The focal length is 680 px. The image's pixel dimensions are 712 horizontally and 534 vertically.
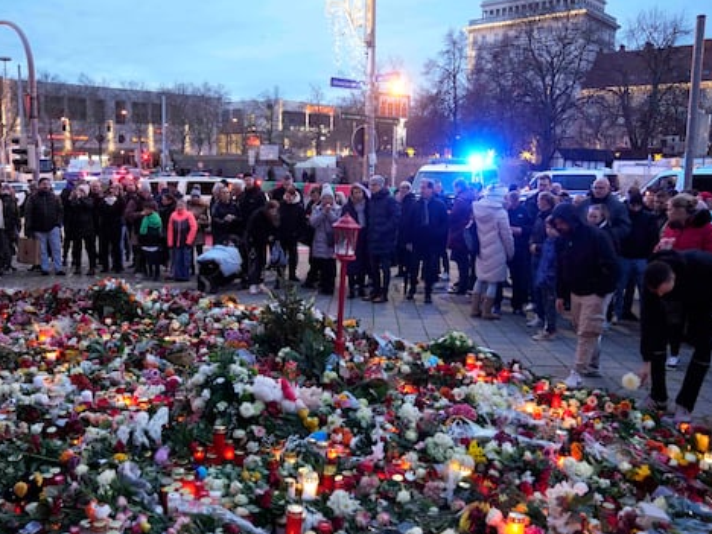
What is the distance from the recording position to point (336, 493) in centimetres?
382

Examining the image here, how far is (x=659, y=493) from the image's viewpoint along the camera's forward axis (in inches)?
165

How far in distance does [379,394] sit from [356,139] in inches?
540

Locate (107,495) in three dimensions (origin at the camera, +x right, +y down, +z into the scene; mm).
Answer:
(-1392, 1277, 3737)

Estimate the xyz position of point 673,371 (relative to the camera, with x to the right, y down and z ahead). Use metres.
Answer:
(3.51, 1.17, 7.70)

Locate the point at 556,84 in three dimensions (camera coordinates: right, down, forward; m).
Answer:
(12.90, -11.79, 44.87)

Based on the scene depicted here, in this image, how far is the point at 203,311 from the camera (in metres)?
8.62

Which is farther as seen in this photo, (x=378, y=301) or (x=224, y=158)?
(x=224, y=158)

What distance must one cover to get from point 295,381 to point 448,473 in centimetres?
186

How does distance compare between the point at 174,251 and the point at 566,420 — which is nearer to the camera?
the point at 566,420

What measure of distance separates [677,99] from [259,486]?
50722 mm

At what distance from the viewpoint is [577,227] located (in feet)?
22.9

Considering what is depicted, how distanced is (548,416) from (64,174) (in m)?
44.3

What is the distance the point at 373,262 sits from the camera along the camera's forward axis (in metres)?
11.4

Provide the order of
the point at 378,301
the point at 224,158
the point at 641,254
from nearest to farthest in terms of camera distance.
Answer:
the point at 641,254, the point at 378,301, the point at 224,158

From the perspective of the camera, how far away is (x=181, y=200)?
12.6 m

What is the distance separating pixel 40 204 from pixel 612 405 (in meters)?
10.9

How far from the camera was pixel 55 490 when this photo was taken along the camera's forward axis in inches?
150

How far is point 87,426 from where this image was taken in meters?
4.87

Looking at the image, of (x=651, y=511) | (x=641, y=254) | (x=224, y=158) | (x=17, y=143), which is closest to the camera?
(x=651, y=511)

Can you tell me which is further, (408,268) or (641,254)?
(408,268)

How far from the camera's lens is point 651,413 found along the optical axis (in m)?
5.77

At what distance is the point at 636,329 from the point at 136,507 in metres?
8.02
